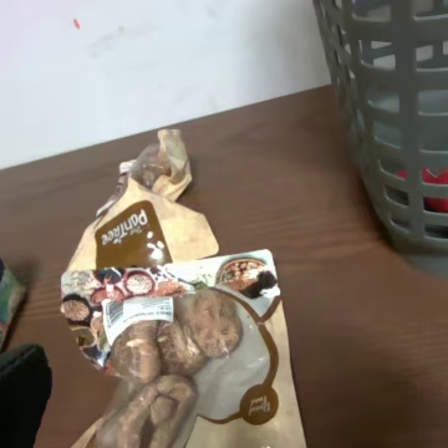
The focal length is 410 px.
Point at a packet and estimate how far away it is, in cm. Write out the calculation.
Location: (186, 336)
Opposite edges: (95, 365), (287, 347)
Span in pixels = √((287 − 95)² + (365 − 347)²) = 193 px
Physical span ≈ 12.7 cm
Depth = focal length × physical span ÷ span in pixels = 410 × 12.7 ÷ 193 = 27.0 cm
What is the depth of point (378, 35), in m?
0.168
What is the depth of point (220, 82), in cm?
59.4
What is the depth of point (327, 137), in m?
0.480
